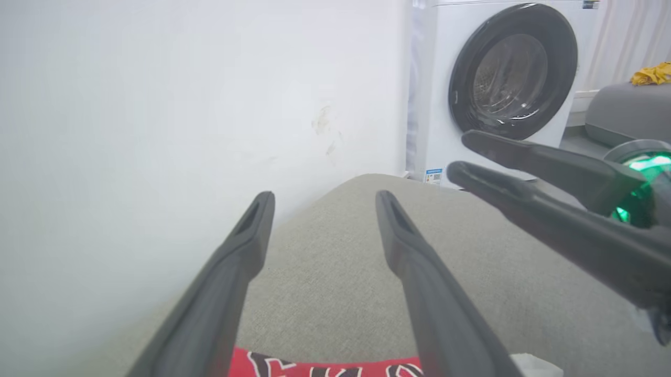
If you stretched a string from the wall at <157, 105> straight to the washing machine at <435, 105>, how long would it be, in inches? about 31.7 inches
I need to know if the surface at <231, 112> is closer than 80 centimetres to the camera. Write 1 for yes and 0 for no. 1
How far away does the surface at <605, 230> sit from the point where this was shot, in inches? about 3.3 inches
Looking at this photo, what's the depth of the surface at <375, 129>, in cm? about 91.9 centimetres
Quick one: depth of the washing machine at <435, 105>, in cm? about 87.6 centimetres
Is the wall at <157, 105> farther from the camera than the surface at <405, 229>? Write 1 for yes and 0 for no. 1
